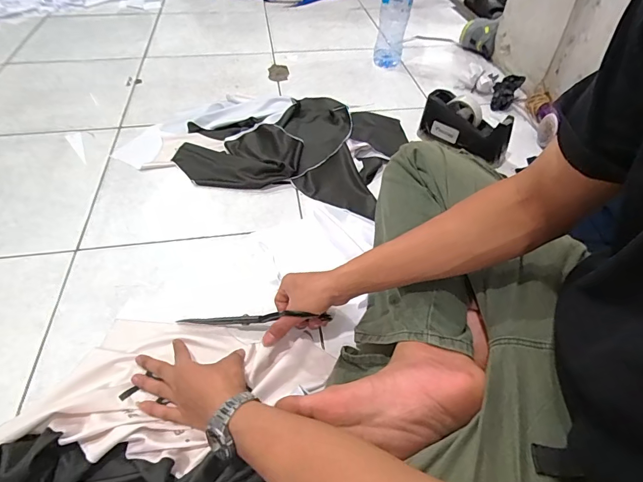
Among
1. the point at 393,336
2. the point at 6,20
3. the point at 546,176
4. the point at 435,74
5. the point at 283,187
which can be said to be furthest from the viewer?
the point at 6,20

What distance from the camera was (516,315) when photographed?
0.460 metres

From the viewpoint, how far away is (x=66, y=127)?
933 millimetres

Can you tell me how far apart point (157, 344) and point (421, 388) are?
14.75 inches

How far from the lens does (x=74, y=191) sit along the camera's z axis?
2.582 feet

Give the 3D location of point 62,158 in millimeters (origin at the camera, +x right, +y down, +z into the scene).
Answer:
(-570, -182, 863)

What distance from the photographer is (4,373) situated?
0.535 metres

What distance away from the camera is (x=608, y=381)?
277mm

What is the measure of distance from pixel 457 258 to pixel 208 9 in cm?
148.3

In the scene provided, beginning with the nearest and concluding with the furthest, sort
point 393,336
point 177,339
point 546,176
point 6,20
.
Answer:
1. point 546,176
2. point 393,336
3. point 177,339
4. point 6,20

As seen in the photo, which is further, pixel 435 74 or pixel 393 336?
pixel 435 74

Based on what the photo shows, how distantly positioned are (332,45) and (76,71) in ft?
2.520

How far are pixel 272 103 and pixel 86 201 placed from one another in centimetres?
46.9

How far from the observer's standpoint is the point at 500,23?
115.5cm

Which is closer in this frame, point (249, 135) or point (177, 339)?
point (177, 339)

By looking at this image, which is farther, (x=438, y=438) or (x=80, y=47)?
(x=80, y=47)

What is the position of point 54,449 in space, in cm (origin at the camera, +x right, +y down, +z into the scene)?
(-31.2, 24.4, 46.1)

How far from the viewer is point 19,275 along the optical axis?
65.0cm

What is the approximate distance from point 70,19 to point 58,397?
58.02 inches

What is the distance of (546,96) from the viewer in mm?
988

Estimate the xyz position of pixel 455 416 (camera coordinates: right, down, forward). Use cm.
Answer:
(13.5, 17.7, 39.6)

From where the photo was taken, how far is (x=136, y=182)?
0.814 metres

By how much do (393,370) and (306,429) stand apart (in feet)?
0.396
